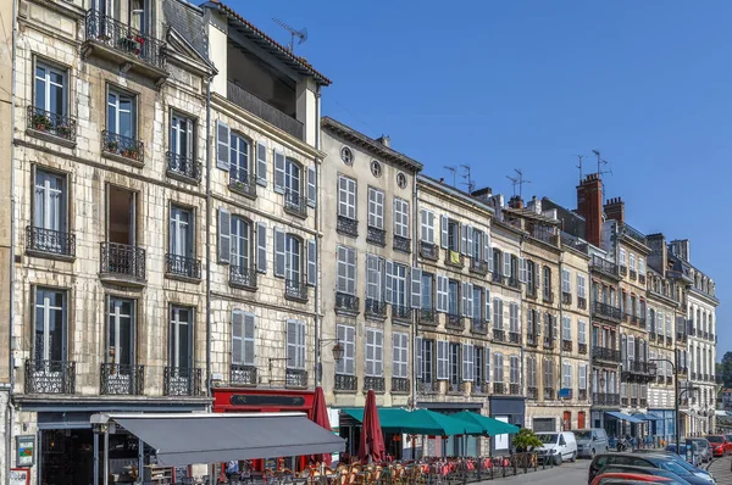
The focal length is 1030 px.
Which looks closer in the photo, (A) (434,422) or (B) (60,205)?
(B) (60,205)

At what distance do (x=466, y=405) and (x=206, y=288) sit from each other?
18.7 m

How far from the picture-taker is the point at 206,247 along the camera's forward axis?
27.5m

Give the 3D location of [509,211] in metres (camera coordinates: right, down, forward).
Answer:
(6.99, -1.52, 50.06)

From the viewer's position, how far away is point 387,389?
122 feet

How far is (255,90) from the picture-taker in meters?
33.6

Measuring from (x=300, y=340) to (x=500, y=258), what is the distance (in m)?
17.5

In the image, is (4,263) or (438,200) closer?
(4,263)

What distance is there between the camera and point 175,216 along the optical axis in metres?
26.6

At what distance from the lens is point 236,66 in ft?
105

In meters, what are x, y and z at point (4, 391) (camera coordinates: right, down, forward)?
(-7.46, 3.08, 21.17)

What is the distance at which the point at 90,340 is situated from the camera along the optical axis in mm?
23266

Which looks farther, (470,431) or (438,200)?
(438,200)

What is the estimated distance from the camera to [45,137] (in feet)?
73.9

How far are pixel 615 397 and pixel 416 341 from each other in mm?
26460

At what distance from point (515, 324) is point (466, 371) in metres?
6.24

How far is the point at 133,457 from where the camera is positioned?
25156mm

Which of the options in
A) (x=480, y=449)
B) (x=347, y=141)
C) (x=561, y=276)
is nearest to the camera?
(x=347, y=141)

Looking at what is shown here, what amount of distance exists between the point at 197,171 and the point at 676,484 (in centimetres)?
1430

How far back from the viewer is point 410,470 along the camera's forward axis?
99.6 feet

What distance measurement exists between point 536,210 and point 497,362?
12.4m

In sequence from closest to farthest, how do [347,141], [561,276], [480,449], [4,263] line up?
[4,263] → [347,141] → [480,449] → [561,276]

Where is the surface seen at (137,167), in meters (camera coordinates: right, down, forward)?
(-5.58, -1.83, 25.03)
